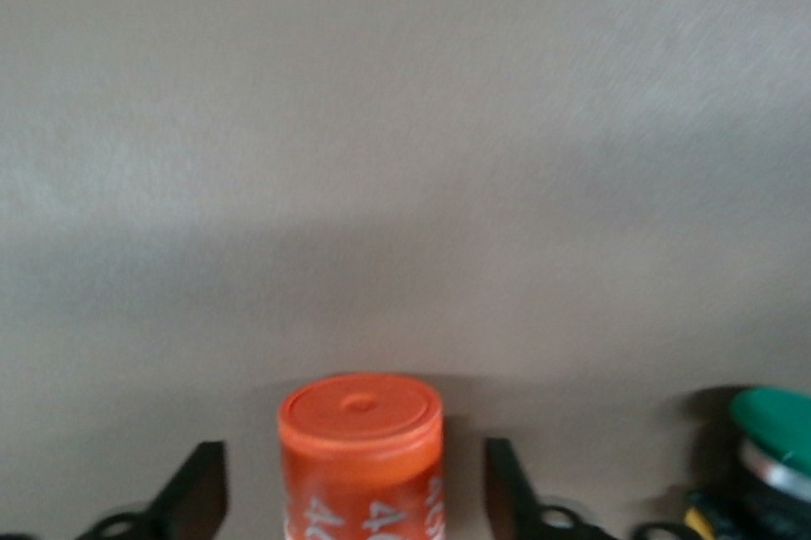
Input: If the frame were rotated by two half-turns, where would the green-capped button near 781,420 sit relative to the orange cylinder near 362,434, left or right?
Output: right
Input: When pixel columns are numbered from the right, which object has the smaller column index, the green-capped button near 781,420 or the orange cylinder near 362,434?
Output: the green-capped button
